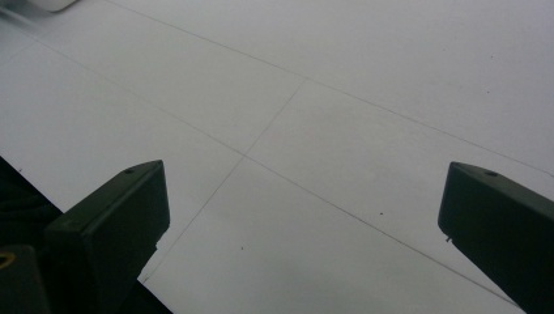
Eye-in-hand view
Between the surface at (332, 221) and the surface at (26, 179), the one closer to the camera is the surface at (332, 221).
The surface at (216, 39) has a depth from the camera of 30 centimeters.
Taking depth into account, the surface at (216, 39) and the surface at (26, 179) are 21 centimeters apart.
